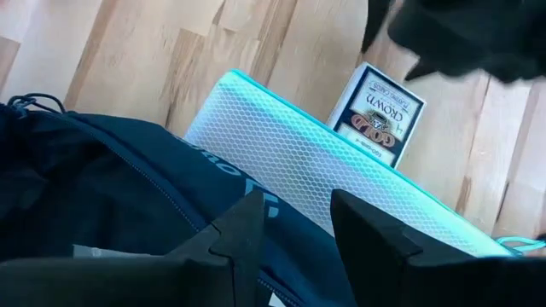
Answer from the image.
Quick one: depth of pixel (255, 24) in mm? Format: JSON
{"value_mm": 242}

Quick one: depth of pixel (340, 229) in mm? Format: JSON
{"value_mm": 94}

Quick one: depth of pixel (529, 27) in mm? Format: JSON
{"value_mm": 109}

Quick one: depth of pixel (234, 41) in mm? Format: JSON
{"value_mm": 239}

Quick one: depth of pixel (448, 104) in mm? Format: JSON
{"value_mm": 264}

Quick one: depth of pixel (390, 49) in mm? Format: JSON
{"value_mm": 258}

How far back from the lens is pixel (230, 219) in mm? Format: JSON
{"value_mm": 76}

